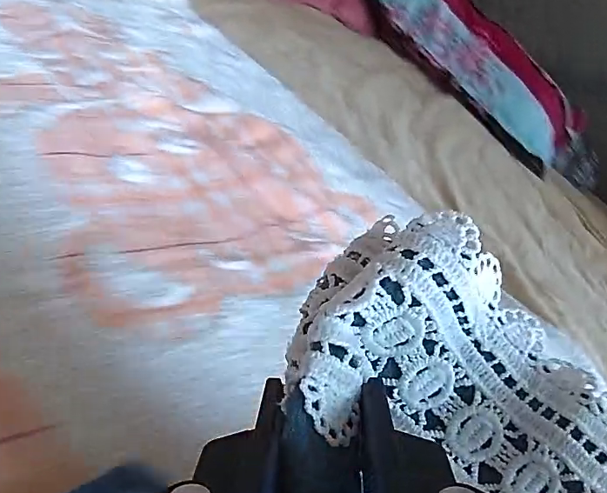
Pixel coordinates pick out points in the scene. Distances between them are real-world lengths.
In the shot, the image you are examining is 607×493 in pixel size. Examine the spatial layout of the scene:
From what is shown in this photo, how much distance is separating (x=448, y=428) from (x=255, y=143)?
308 mm

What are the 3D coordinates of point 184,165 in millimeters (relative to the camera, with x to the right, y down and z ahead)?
(-76, -52, 337)

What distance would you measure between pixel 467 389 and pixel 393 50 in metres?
0.99

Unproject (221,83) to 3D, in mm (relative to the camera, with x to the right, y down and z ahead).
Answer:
(-72, -143, 452)

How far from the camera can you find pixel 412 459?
3.19 inches

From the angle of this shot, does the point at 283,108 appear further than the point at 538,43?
No

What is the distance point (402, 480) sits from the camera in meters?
0.07

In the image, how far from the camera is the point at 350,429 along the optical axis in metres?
0.11

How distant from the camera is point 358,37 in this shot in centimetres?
95.4

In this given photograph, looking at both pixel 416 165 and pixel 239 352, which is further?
pixel 416 165

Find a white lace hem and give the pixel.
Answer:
[452, 342]

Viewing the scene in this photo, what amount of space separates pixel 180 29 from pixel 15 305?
0.40 meters

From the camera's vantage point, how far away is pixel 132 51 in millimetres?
418

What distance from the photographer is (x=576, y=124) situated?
1.12 meters

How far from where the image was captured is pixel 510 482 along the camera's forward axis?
0.362 feet

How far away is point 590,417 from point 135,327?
7.30 inches

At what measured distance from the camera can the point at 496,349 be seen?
11.7cm

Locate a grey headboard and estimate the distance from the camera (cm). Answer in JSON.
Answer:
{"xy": [582, 19], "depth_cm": 112.5}

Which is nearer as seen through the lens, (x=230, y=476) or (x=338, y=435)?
(x=230, y=476)
